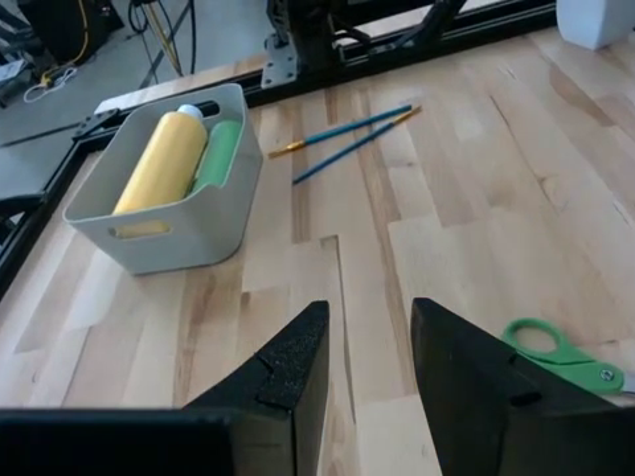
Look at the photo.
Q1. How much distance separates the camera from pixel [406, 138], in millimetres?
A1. 451 millimetres

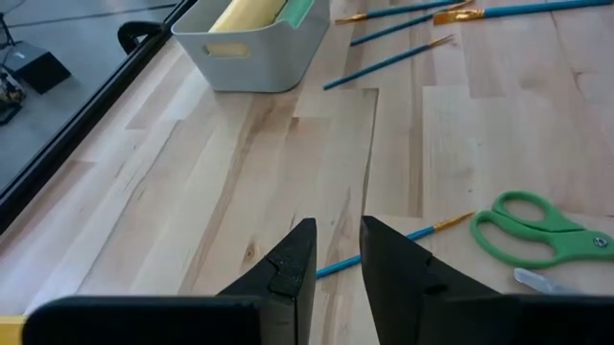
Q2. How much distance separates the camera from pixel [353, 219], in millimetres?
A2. 243 millimetres

